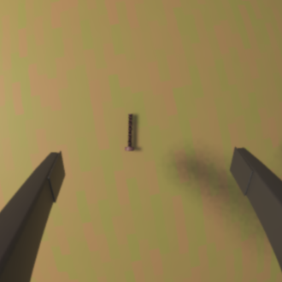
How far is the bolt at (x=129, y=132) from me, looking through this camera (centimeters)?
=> Approximately 18.8 cm.
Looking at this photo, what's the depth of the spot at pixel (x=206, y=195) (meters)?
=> I'd say 0.199 m.
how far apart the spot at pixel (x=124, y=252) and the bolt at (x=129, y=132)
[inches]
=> About 4.1 in apart.
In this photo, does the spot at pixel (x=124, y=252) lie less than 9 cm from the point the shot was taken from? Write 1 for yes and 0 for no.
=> 0
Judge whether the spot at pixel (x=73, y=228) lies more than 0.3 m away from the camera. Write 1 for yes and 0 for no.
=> 0
